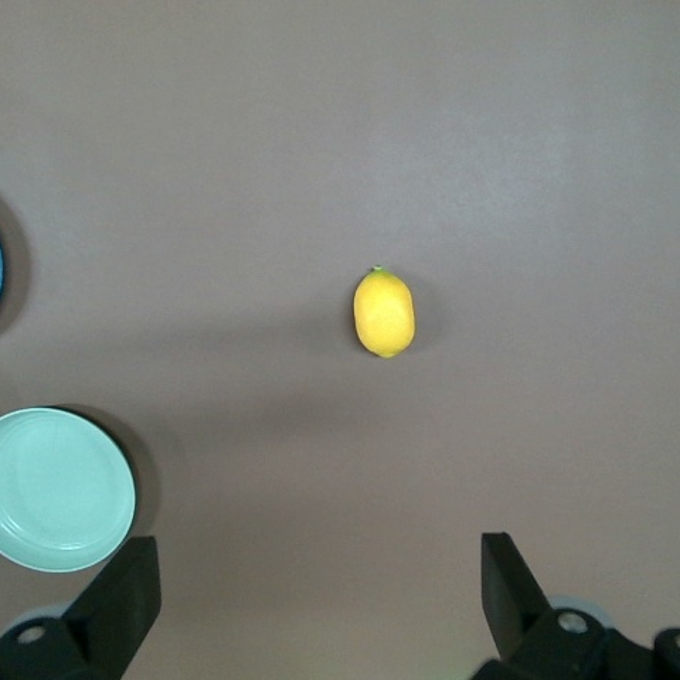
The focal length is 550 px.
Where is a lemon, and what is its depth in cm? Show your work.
Location: (384, 305)
Edges: (384, 269), (384, 357)
Span in the image = 357 − 269 = 88 px
True span ≈ 8.9 cm
Distance = focal length × true span ÷ span in the image = 550 × 8.9 ÷ 88 = 55.6 cm
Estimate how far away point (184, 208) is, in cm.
57.7
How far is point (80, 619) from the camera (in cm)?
11.2
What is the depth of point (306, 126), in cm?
55.6
